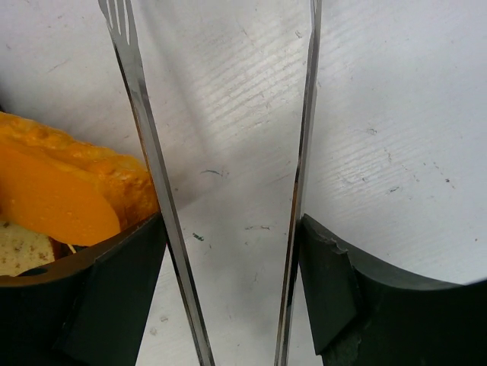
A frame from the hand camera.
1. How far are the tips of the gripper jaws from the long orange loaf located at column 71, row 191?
7.3 cm.
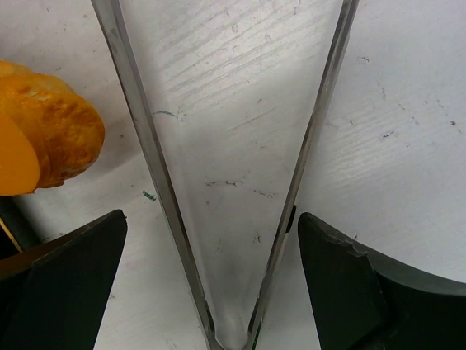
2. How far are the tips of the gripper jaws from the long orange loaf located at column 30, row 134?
8.0 cm.
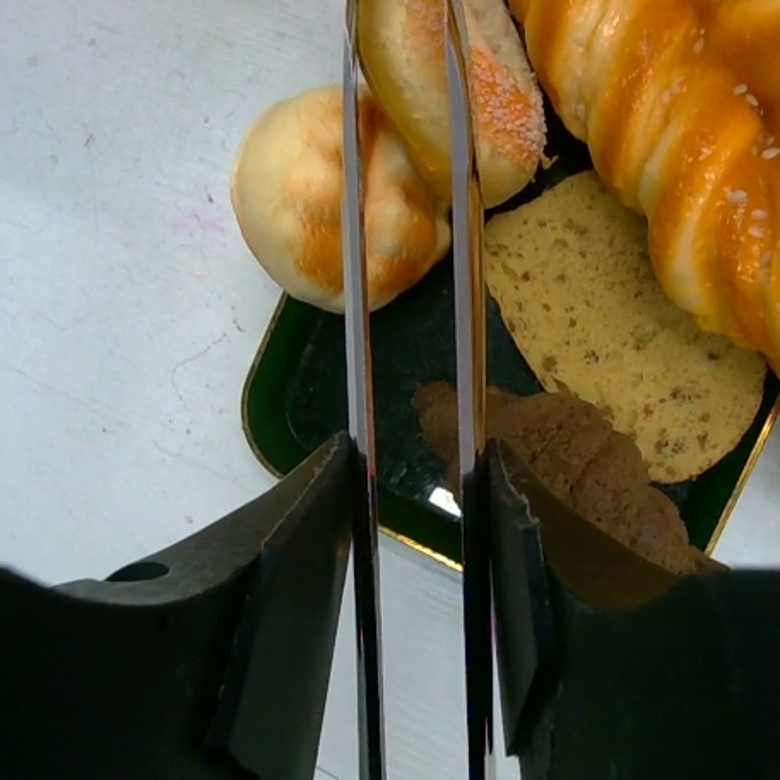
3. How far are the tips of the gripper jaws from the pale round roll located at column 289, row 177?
10.0 cm.
